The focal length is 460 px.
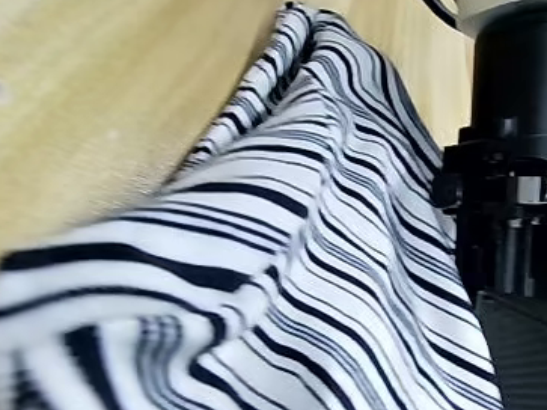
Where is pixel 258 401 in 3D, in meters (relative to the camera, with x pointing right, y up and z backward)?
(-0.003, -0.033, -0.074)

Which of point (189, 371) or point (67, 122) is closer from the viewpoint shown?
point (189, 371)

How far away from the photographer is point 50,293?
65 mm

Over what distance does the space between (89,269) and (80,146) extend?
3.2 cm

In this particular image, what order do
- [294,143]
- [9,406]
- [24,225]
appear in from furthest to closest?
1. [294,143]
2. [24,225]
3. [9,406]

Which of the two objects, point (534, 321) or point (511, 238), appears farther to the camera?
point (511, 238)

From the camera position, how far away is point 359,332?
3.72 inches

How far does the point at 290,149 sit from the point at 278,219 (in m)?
0.024

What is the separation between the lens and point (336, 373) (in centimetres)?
8.5

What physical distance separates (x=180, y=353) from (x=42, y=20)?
2.83 inches

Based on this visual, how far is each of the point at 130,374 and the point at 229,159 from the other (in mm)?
51

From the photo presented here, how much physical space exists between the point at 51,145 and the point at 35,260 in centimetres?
2.8

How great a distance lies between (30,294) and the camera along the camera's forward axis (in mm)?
64

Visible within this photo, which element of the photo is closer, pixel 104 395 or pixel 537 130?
pixel 104 395

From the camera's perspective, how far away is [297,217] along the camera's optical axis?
97 mm

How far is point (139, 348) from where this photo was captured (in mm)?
64

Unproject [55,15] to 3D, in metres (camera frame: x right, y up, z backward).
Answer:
(-0.043, 0.037, -0.103)

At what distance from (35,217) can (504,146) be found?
5.16 inches

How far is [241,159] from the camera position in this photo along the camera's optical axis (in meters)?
0.101

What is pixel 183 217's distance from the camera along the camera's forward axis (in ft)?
0.267

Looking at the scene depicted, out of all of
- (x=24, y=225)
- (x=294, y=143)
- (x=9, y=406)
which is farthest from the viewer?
(x=294, y=143)

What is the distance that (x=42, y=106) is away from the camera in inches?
3.58

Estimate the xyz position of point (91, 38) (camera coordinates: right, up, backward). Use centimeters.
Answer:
(-3.7, 3.4, -10.7)
